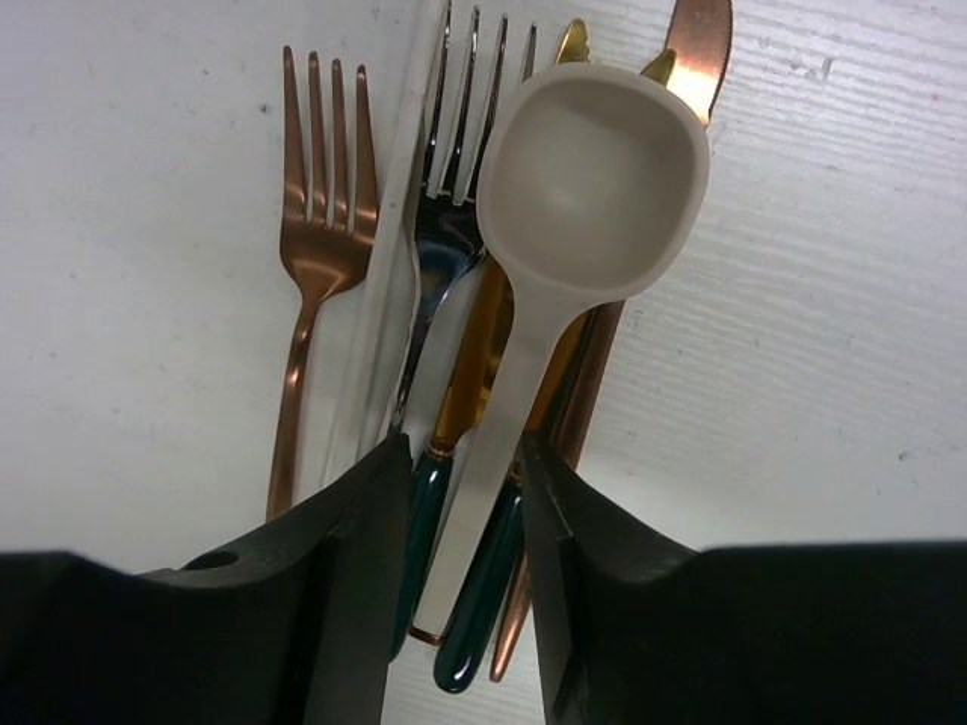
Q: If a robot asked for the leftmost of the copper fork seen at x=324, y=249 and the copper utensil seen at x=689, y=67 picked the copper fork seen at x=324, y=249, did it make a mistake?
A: No
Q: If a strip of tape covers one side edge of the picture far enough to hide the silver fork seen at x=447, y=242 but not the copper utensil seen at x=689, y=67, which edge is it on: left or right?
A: Left
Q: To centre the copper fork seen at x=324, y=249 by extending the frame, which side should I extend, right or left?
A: Left
